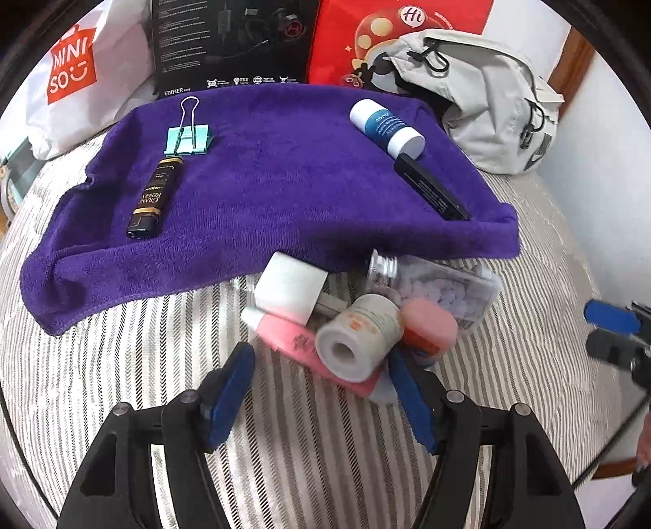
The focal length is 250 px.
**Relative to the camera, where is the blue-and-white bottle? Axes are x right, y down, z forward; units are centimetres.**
5.9, -14.1, 18.9

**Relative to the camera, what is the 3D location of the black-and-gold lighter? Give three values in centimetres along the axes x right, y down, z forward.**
-11.8, -5.7, 13.8

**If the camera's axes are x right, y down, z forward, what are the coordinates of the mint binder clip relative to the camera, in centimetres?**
-11.6, -12.6, 16.9

